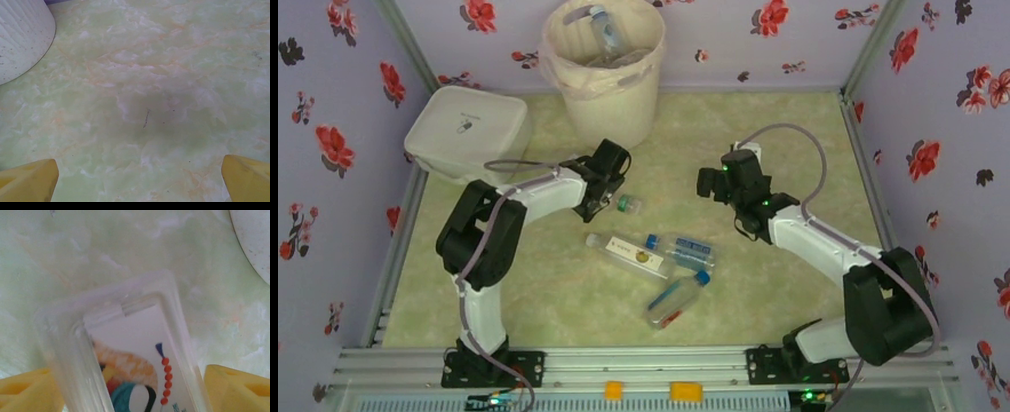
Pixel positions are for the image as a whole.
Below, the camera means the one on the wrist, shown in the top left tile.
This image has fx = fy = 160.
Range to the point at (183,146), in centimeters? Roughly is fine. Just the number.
21
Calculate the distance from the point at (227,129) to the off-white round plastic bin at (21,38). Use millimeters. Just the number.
326
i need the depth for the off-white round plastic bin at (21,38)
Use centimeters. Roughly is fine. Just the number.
25
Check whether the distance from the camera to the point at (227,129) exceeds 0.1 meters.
yes
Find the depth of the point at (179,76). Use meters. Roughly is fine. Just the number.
0.25
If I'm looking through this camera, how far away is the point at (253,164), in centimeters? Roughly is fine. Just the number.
8
